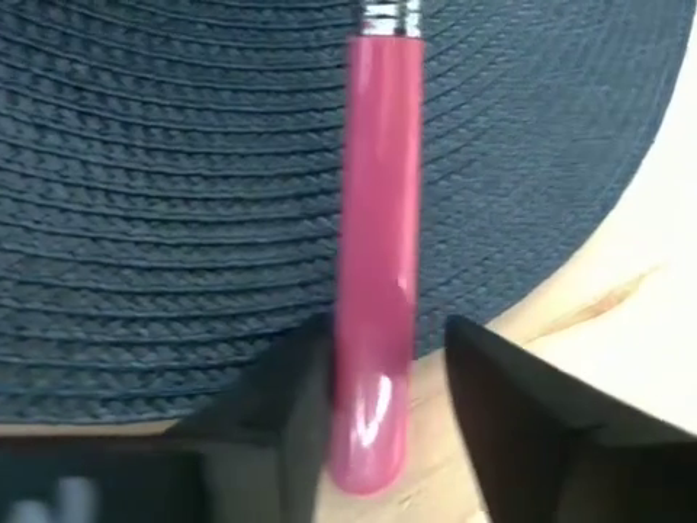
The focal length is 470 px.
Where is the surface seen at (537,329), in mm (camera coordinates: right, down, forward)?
(53, 19, 132)

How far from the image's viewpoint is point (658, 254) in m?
0.159

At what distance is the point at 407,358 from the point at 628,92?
124 millimetres

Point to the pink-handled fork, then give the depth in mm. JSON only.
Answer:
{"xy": [378, 249], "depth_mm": 94}

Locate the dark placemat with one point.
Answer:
[90,189]

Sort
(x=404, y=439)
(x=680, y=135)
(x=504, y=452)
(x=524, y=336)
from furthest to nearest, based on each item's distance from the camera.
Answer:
1. (x=680, y=135)
2. (x=524, y=336)
3. (x=404, y=439)
4. (x=504, y=452)

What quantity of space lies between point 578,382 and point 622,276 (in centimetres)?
9.3

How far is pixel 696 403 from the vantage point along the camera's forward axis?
0.535 ft

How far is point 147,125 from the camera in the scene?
0.091m

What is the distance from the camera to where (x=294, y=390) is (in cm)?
6.8

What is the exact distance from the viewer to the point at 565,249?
139mm

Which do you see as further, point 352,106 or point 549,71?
point 549,71

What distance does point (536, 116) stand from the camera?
13.7 cm

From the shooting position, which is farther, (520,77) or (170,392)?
(520,77)

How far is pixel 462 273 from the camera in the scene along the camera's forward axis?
12.1 centimetres

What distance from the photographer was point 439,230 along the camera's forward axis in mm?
118

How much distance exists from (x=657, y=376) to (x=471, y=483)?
0.081 meters

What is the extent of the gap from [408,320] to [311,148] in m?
0.044

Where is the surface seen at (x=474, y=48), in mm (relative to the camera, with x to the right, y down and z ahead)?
(34, -58, 128)
